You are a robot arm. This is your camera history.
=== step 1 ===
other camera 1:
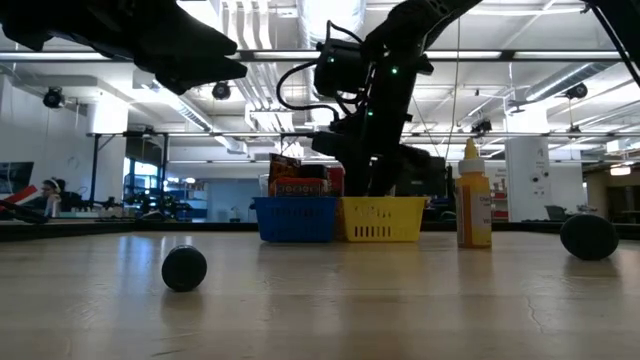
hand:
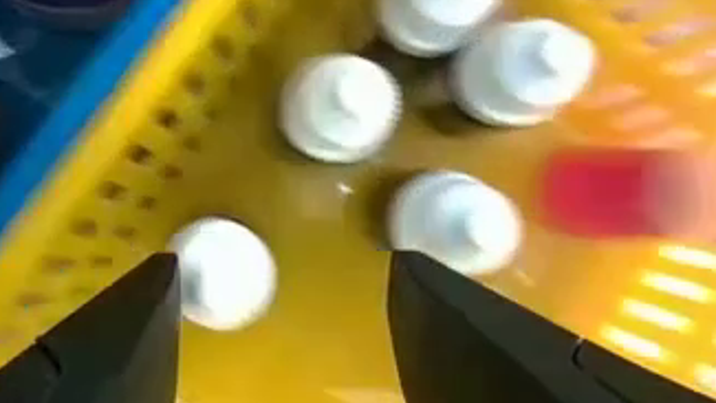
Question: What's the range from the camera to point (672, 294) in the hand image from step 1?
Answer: 15.4 centimetres.

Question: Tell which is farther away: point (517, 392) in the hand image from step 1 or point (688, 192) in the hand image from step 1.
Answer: Point (688, 192) in the hand image from step 1.

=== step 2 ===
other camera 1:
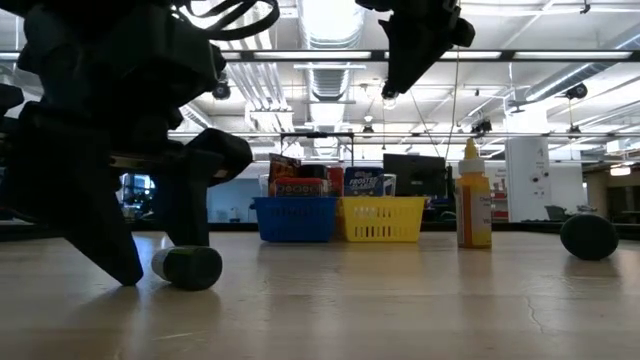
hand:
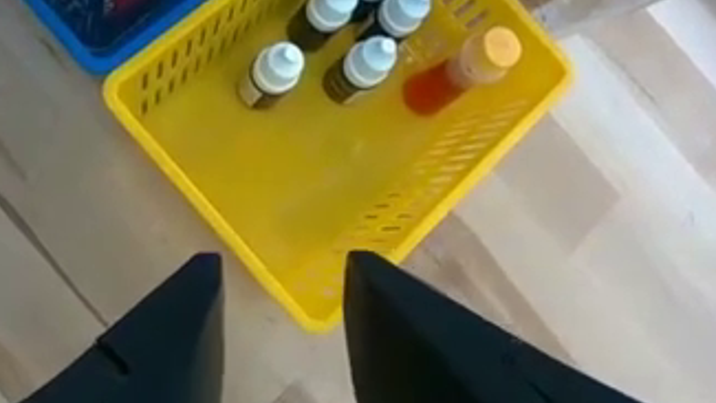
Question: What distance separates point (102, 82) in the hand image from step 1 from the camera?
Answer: 9.2 centimetres.

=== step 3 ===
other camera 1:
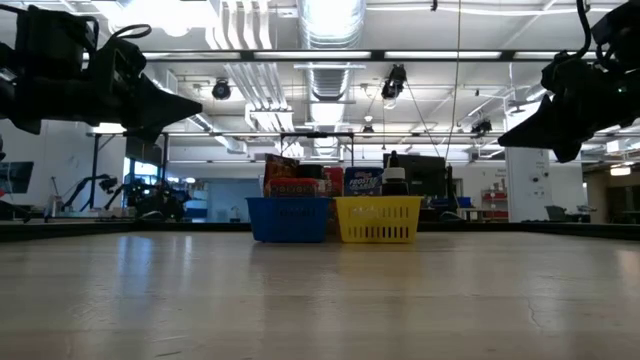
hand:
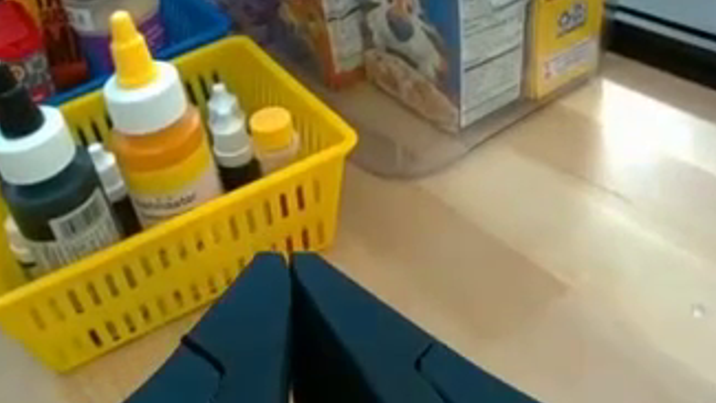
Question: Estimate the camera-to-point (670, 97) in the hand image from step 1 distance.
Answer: 14.1 centimetres.

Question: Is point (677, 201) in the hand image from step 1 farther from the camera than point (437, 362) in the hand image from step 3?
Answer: Yes.

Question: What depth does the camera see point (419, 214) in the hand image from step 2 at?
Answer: 26.8 centimetres.

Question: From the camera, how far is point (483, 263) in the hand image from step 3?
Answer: 29.3 centimetres.

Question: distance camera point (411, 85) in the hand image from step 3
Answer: 35.7 centimetres.

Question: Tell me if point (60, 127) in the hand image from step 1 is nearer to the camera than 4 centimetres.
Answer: No.

